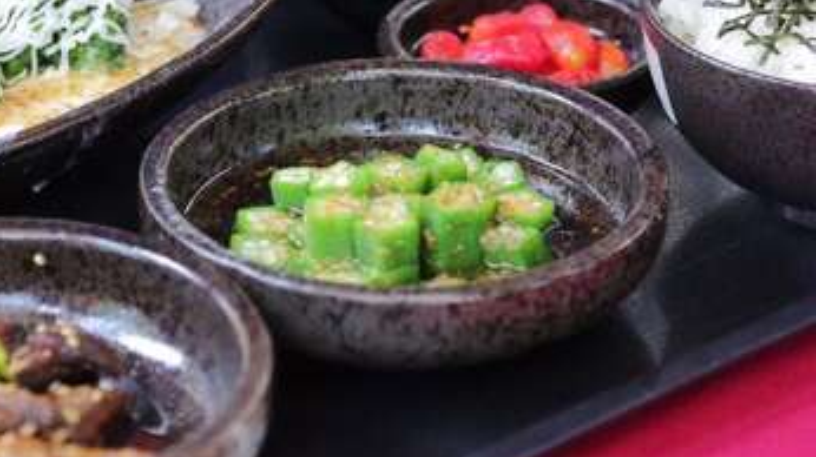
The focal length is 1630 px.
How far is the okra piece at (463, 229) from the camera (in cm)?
44.1
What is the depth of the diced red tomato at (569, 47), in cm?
56.3
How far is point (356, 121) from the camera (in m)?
0.466
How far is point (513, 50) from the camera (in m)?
0.559
